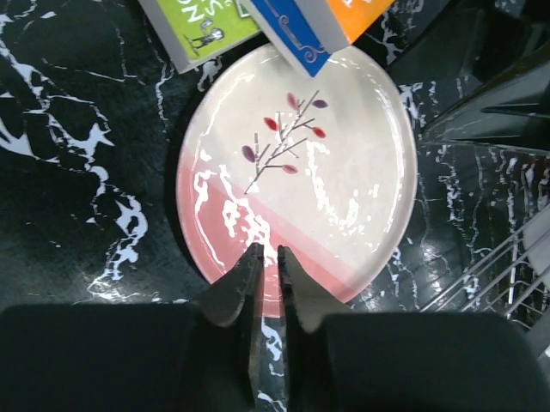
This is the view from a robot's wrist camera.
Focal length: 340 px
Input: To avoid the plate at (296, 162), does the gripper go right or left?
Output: Left
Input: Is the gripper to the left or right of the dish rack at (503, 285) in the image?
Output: Left
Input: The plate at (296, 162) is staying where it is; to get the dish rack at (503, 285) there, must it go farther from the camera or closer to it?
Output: Closer
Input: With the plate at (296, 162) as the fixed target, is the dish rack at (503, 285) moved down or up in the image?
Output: Up
